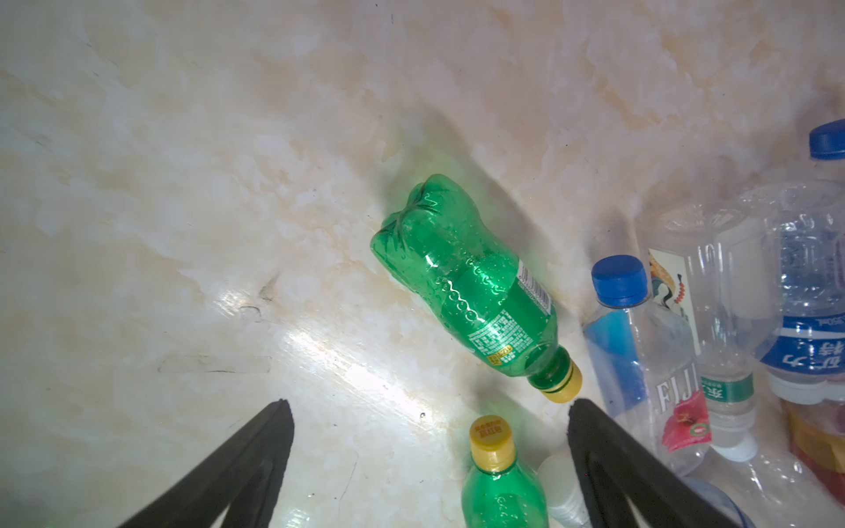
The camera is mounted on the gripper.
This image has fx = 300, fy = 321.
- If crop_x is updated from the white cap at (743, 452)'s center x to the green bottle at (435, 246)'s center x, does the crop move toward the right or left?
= left
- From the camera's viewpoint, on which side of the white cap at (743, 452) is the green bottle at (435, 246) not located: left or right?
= right
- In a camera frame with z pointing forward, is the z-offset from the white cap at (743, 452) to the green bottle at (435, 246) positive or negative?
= negative
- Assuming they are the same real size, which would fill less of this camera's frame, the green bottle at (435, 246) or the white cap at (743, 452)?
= the white cap
